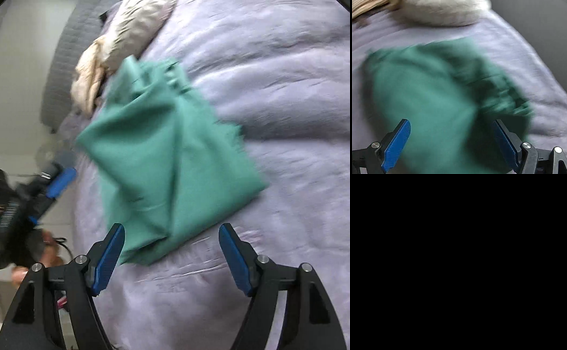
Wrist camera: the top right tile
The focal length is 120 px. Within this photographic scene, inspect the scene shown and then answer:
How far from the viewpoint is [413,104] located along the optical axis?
0.644 ft

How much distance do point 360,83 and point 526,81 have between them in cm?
45.5

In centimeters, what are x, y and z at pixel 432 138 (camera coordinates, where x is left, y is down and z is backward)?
(4.2, 8.5, -18.1)

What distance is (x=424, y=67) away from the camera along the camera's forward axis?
234 millimetres

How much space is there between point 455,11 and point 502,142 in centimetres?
40.6

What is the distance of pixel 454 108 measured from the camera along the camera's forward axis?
0.218 metres

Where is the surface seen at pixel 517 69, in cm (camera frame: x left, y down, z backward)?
(-18.6, -5.5, -34.9)

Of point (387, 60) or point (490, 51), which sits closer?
point (387, 60)

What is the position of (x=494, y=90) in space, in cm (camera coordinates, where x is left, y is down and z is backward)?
(-7.3, 0.7, -24.6)

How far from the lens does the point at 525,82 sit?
322 millimetres

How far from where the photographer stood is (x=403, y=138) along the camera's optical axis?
0.316 ft

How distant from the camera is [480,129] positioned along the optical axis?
0.708 ft

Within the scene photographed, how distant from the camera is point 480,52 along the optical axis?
0.372 meters

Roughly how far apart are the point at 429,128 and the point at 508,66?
299mm

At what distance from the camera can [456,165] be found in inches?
6.71

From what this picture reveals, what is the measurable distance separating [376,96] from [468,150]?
0.656ft

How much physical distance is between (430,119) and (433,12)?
1.156 ft

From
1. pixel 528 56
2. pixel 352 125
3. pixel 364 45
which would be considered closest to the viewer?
pixel 352 125

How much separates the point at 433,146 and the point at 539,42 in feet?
3.837

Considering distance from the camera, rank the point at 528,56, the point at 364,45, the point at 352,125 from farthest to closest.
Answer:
the point at 528,56 > the point at 364,45 > the point at 352,125

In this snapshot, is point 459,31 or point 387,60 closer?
point 387,60

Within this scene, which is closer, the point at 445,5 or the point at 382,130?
the point at 382,130

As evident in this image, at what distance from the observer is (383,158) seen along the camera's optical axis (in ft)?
0.185
